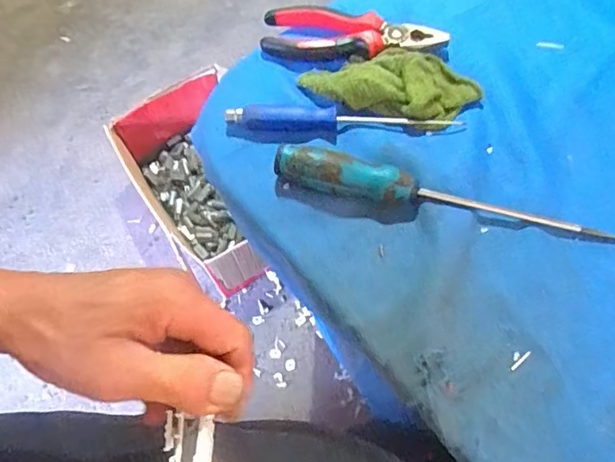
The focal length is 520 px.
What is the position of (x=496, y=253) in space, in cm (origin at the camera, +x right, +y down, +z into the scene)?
(13.6, 1.6, 37.4)

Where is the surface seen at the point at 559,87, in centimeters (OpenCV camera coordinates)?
(21.4, -12.2, 44.4)

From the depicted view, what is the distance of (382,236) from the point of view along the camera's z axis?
386 mm

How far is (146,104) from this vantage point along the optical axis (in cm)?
104.6

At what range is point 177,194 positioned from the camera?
1074mm

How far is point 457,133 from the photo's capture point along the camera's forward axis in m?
0.424

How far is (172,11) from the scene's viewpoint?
4.582ft

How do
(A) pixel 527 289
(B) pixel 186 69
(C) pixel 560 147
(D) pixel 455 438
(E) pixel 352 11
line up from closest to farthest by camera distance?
(D) pixel 455 438
(A) pixel 527 289
(C) pixel 560 147
(E) pixel 352 11
(B) pixel 186 69

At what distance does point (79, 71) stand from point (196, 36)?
30.6 centimetres

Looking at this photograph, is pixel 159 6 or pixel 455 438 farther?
pixel 159 6

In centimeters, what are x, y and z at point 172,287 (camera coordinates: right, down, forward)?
(-6.9, 2.9, 26.6)

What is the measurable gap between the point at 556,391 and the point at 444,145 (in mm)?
198

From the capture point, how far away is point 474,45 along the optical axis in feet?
1.524

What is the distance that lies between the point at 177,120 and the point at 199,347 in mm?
932

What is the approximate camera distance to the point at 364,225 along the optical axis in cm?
39.0

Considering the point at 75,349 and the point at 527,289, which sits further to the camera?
the point at 527,289

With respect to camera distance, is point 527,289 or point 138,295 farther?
point 527,289

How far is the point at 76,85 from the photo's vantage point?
1.305m

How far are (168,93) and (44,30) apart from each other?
2.066ft

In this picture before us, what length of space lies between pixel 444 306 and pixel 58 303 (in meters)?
0.236

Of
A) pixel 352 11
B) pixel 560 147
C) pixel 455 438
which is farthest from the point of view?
pixel 352 11

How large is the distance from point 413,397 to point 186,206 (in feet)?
2.659

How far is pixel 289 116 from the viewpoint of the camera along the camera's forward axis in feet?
1.387
